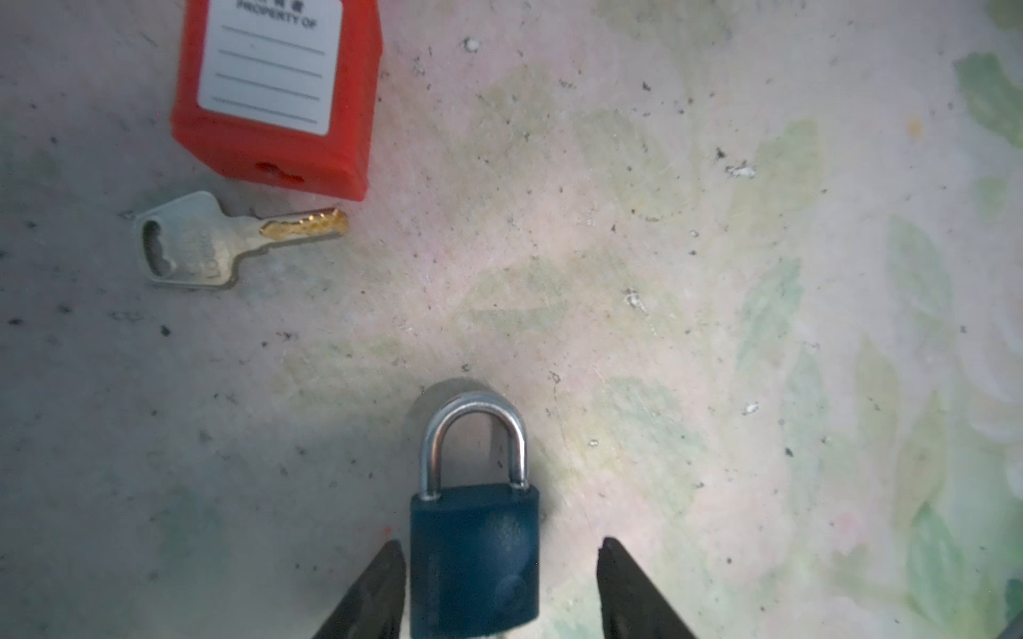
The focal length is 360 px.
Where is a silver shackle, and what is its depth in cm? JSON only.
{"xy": [488, 402], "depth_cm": 10.7}
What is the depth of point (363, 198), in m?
0.102
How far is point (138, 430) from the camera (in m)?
0.095
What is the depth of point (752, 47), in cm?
12.6
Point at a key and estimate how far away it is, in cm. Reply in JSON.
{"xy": [193, 243], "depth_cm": 9.5}
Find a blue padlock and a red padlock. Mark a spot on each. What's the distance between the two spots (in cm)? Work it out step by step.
Blue padlock: pixel (474, 591), depth ≈ 9.5 cm
Red padlock: pixel (272, 116), depth ≈ 8.2 cm
Offset in the image plane ≈ 11.9 cm
Depth offset = 9.5 - 8.2 = 1.3 cm
Total distance = sqrt(offset in the image plane^2 + depth offset^2) = sqrt(11.9^2 + 1.3^2) = 12.0 cm
